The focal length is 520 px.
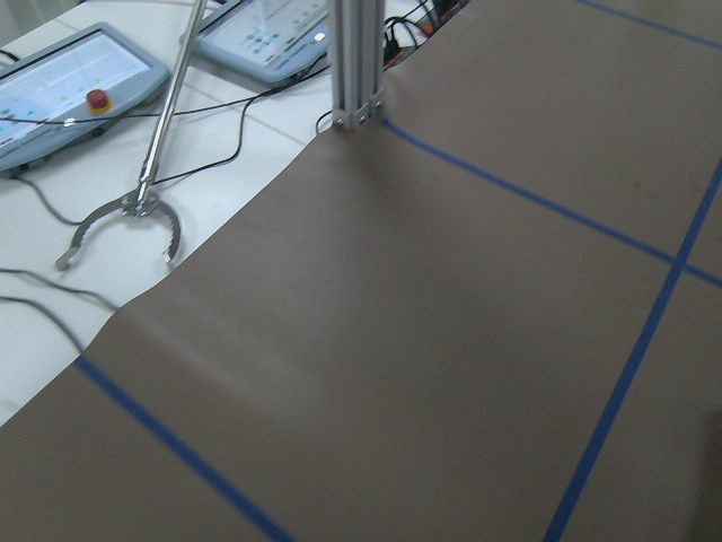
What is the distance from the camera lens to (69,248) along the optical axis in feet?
2.163

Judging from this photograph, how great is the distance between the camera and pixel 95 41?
897 millimetres

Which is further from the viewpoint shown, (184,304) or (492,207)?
(492,207)

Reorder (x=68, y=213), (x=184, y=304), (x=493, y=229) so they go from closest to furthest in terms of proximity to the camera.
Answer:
(x=184, y=304) < (x=493, y=229) < (x=68, y=213)

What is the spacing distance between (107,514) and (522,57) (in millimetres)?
711

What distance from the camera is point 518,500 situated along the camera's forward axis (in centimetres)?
39.5

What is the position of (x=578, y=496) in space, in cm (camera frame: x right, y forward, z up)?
(16.5, 39.7, -16.9)

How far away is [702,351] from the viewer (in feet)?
1.528

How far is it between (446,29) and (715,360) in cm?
55.6

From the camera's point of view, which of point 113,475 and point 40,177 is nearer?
point 113,475

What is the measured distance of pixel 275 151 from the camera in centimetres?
76.8

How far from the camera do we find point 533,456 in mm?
414

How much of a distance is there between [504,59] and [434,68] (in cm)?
10.0

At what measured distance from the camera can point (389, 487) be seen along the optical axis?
40.1 centimetres

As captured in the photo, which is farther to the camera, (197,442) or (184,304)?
(184,304)

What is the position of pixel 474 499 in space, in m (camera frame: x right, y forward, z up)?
(0.086, 0.395, -0.171)

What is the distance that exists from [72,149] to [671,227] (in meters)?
0.799

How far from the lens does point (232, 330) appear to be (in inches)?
18.78

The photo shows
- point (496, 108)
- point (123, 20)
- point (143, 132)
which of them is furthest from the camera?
point (123, 20)

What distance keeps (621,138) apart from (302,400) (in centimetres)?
48.6

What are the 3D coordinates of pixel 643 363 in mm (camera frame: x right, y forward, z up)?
(248, 459, -79)

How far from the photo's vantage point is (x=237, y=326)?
0.479m

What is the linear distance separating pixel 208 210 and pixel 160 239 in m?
0.073
